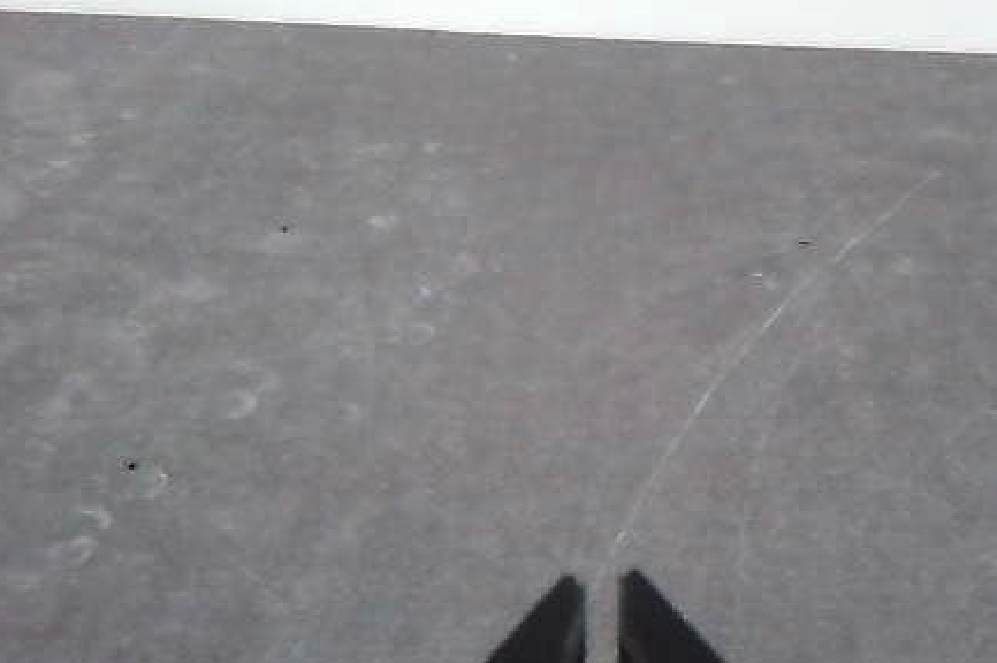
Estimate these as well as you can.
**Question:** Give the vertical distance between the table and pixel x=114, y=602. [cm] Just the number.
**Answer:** 0.0

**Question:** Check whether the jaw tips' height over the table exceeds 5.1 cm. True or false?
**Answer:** True.

